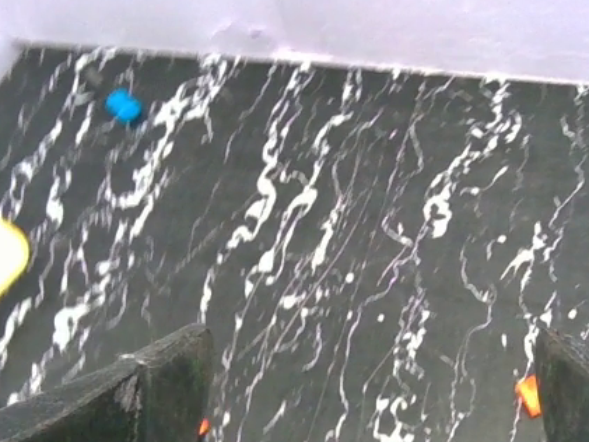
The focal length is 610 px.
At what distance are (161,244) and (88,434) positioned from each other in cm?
51.8

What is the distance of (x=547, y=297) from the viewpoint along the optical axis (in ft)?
1.52

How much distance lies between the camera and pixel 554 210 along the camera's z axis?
50.7 cm

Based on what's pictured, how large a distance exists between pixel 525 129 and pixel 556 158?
47 mm

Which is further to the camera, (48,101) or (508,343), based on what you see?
(48,101)

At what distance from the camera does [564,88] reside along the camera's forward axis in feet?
1.91

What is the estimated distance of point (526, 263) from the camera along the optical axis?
48.6 cm

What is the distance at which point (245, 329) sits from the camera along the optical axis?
0.53 metres

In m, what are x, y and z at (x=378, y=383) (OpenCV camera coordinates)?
(0.066, 0.127, 0.464)

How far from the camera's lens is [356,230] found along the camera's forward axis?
0.55 metres

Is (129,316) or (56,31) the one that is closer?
(129,316)

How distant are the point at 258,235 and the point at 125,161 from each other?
0.621ft

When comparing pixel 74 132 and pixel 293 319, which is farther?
pixel 74 132

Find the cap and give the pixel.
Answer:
[528,395]

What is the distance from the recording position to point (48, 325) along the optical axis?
1.922 feet

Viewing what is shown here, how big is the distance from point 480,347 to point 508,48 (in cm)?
31.0

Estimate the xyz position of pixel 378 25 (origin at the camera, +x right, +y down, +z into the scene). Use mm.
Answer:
(88, -199, 630)

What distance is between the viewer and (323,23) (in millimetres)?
656
